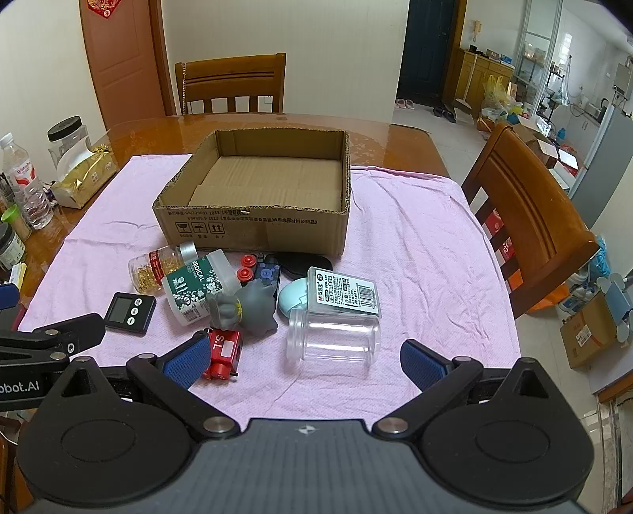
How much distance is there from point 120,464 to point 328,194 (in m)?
0.447

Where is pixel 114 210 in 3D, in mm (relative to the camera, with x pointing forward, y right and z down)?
(451, -353, -113)

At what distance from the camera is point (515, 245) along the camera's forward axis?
17.56 inches

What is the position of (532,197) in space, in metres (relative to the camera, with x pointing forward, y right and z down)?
(0.415, 0.420, -0.139)

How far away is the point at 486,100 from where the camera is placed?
269.0cm

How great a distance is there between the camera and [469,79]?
2.631 m

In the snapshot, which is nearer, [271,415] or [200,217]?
[271,415]

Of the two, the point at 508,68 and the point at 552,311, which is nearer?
the point at 552,311

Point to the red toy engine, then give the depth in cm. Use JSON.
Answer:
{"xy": [224, 351], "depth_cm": 27.6}

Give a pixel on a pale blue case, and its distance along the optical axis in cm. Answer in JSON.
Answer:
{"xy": [291, 300], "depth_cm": 32.5}

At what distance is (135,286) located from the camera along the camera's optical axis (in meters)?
0.326

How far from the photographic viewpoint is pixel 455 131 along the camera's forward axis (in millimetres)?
2592

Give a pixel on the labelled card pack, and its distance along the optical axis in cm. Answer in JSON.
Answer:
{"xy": [344, 293], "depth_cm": 32.8}

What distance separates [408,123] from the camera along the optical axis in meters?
2.543

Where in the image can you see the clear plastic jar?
[334, 339]

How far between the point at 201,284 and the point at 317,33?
2066 millimetres

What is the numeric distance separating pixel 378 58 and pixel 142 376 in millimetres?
2257

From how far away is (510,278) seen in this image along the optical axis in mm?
475

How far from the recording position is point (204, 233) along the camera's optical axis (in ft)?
1.205

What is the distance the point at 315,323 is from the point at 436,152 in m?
0.559

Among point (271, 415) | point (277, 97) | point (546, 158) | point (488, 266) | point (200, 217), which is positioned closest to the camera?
point (271, 415)
